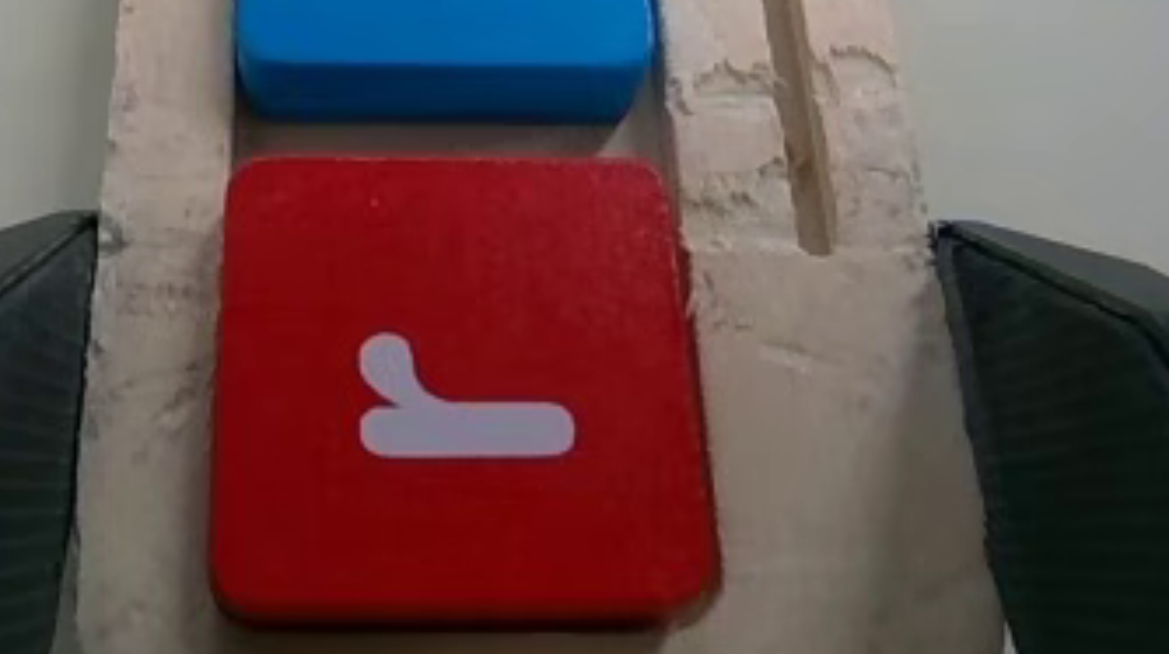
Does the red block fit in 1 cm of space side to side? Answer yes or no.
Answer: no
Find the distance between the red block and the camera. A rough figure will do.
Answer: 9 cm
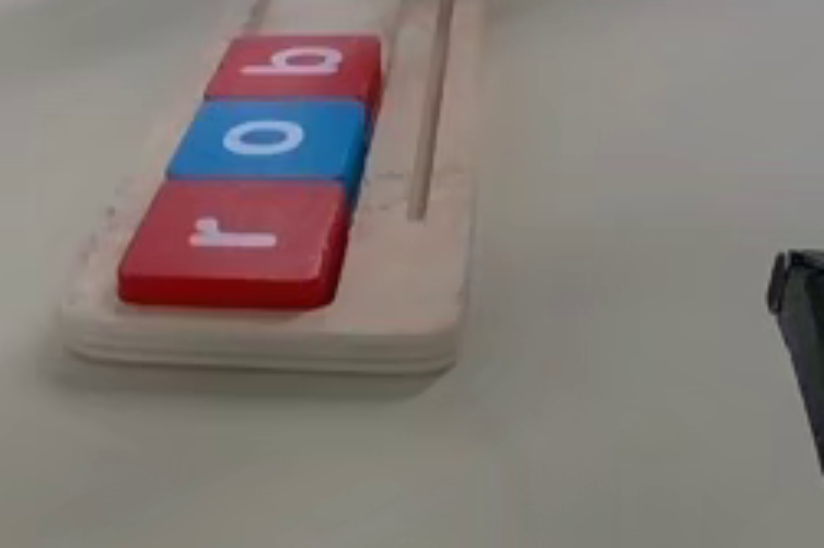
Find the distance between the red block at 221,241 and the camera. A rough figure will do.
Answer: 20 cm
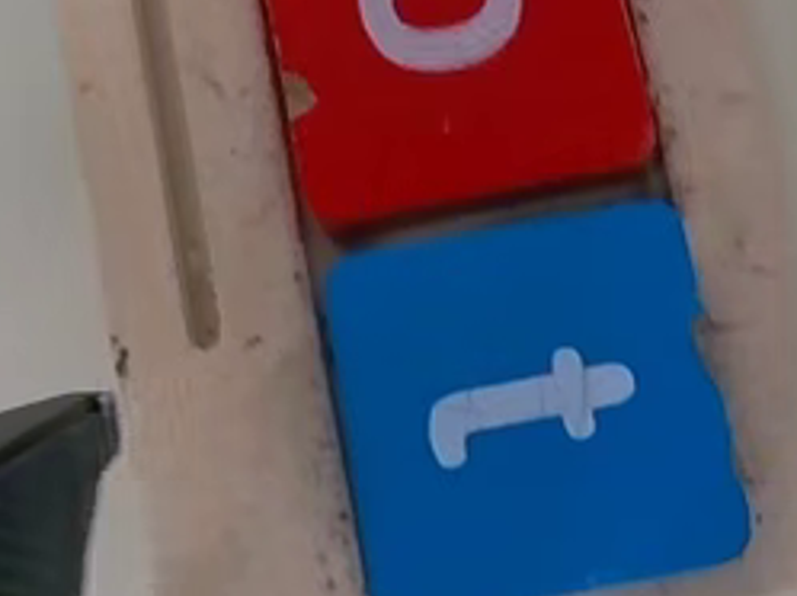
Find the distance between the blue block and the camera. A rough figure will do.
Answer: 10 cm
